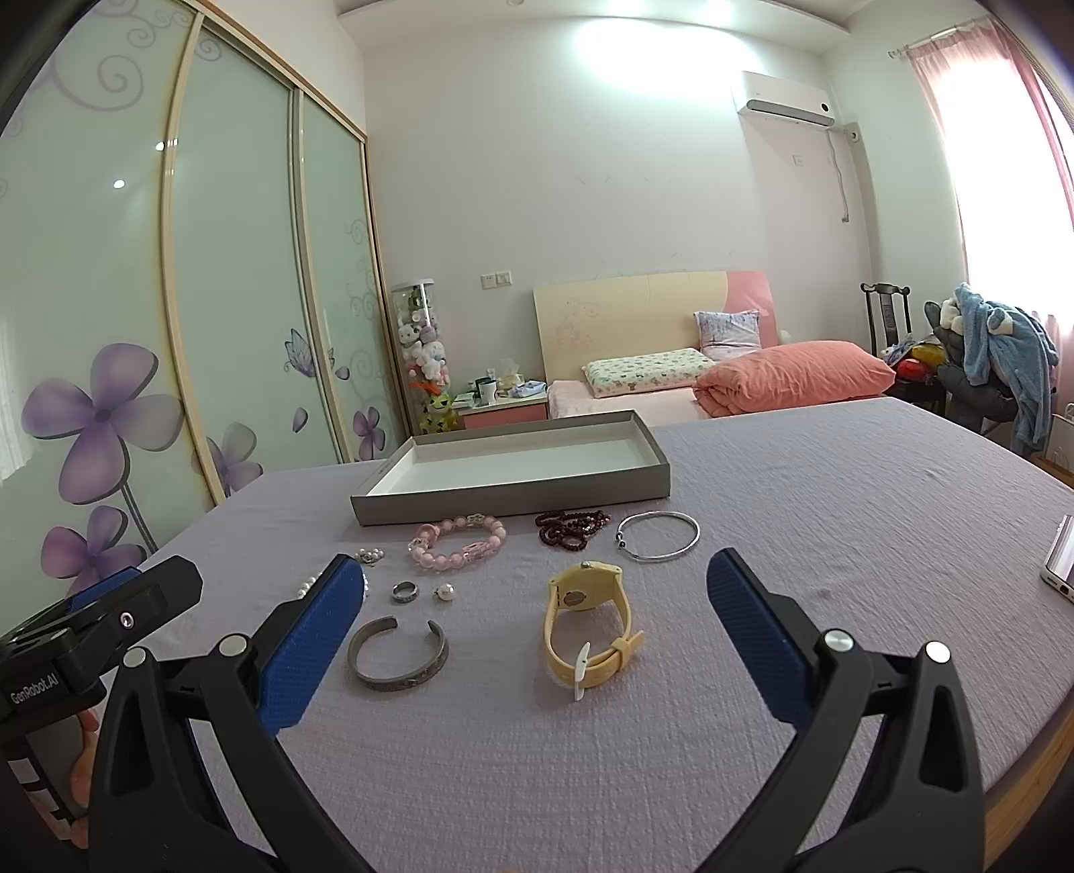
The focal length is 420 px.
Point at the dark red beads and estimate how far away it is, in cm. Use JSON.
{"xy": [571, 526], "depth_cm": 35.6}
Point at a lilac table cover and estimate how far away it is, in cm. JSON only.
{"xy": [806, 483], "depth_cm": 35.4}
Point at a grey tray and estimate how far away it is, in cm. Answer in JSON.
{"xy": [511, 500], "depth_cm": 39.2}
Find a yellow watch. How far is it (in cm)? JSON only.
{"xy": [589, 631], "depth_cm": 23.8}
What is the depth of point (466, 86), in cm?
193.3
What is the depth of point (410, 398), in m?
2.51
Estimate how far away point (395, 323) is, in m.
2.38
